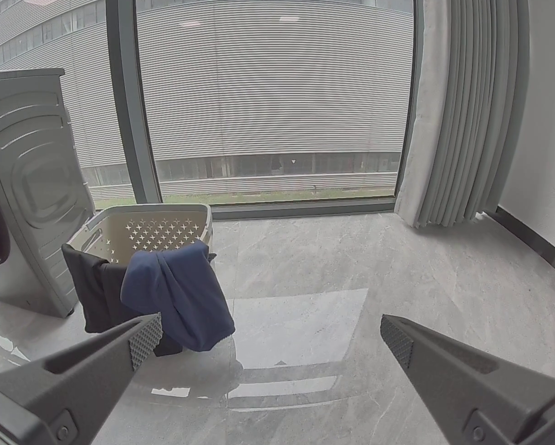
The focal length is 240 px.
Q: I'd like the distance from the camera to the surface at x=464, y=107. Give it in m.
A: around 0.849 m
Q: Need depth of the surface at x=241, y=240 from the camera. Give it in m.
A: around 1.128 m
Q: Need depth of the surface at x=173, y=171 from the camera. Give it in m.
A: around 1.204 m
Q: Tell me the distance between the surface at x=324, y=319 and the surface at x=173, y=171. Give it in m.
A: around 1.036 m
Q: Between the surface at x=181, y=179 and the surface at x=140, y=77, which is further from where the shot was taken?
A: the surface at x=181, y=179
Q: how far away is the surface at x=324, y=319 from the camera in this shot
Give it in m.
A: around 0.750 m
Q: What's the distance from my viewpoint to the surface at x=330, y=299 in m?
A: around 0.821 m
